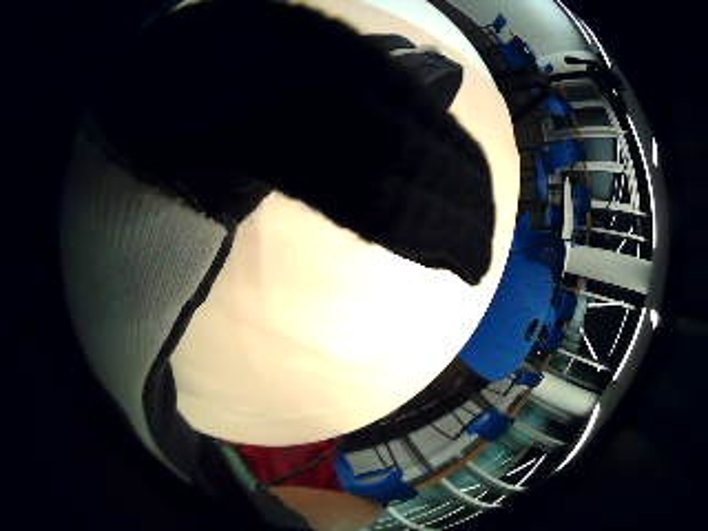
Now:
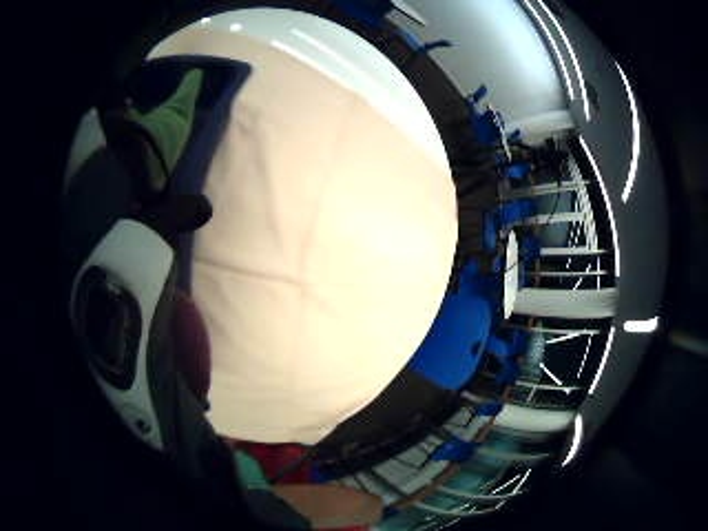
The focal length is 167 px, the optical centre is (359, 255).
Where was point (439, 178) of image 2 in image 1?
[481, 76]
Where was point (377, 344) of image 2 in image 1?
[399, 357]
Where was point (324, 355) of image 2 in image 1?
[307, 382]
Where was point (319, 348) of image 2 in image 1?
[297, 376]
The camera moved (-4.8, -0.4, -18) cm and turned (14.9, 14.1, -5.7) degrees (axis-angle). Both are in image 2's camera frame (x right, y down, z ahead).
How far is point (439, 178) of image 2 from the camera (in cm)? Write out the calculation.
Match in image 1: (481, 76)
Lens distortion: too large to triangulate
Depth ≈ 42.9 cm
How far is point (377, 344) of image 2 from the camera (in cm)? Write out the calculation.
Match in image 1: (399, 357)
Lens distortion: too large to triangulate
Depth ≈ 35.1 cm
